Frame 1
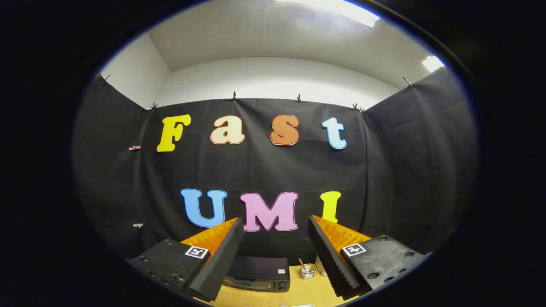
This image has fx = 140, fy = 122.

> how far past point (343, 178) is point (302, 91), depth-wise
roughly 702 mm
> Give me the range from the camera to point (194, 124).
roughly 885 mm
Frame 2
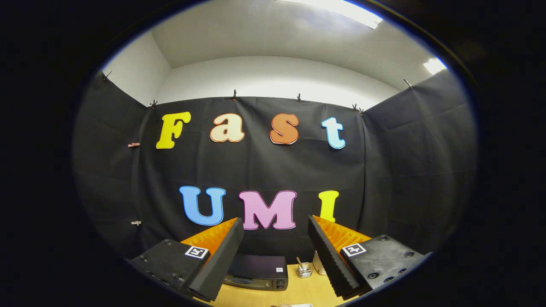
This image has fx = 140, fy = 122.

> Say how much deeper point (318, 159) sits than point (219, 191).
roughly 152 mm
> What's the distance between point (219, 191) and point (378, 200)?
roughly 1153 mm
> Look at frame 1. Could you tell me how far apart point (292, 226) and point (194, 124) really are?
roughly 1068 mm
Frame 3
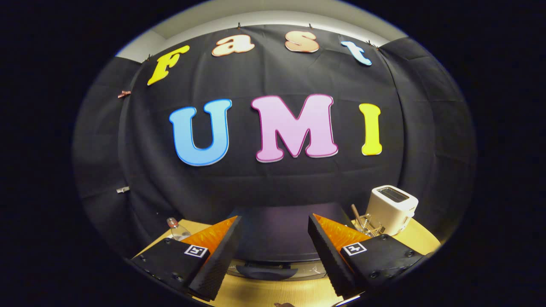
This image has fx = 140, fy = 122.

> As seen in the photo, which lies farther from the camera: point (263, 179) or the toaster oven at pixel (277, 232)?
point (263, 179)
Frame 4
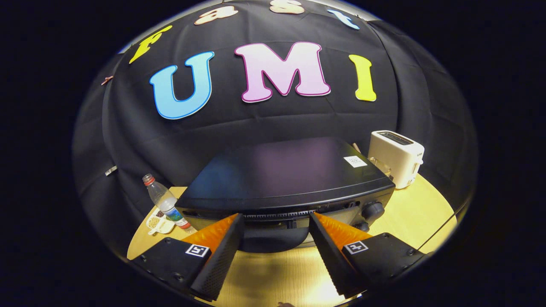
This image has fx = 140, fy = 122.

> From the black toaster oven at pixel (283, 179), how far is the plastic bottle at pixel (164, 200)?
roughly 281 mm
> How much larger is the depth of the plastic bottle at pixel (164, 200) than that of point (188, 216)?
roughly 63 mm
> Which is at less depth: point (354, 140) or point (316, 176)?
point (316, 176)
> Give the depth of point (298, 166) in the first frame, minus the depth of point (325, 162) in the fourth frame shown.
689 mm
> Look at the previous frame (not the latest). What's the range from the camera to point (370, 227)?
roughly 382 mm
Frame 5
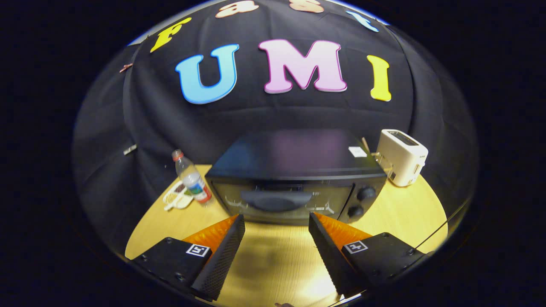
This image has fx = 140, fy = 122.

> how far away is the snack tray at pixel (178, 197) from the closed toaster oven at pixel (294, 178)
roughly 472 mm
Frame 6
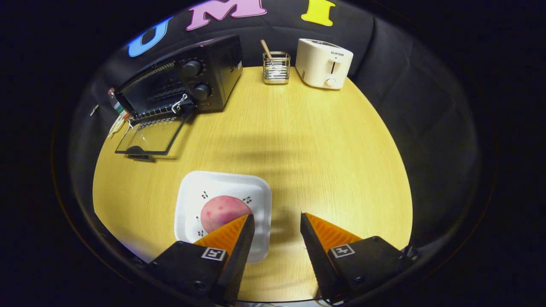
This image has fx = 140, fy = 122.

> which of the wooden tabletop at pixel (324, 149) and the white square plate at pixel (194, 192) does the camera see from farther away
the wooden tabletop
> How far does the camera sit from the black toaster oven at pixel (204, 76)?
roughly 189 mm
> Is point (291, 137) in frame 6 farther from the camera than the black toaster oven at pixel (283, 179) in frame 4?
yes
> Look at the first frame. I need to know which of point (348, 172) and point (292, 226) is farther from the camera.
point (348, 172)
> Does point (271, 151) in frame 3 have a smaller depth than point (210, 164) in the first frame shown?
yes
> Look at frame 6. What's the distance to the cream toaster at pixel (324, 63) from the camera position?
roughly 254 mm
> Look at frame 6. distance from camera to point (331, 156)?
roughly 241 mm
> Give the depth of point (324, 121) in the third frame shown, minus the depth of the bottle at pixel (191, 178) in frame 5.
240 mm
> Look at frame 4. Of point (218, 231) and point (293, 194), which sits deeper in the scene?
point (293, 194)
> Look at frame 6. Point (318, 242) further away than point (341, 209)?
no
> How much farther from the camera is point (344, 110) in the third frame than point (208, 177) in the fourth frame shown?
348 mm
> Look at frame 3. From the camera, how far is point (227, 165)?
roughly 566 mm
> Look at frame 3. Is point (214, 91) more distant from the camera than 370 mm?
yes
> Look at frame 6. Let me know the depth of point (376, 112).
roughly 313 mm
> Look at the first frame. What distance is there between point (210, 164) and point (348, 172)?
roughly 978 mm
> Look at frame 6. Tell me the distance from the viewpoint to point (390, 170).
roughly 226 mm
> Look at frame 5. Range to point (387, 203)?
roughly 306 mm
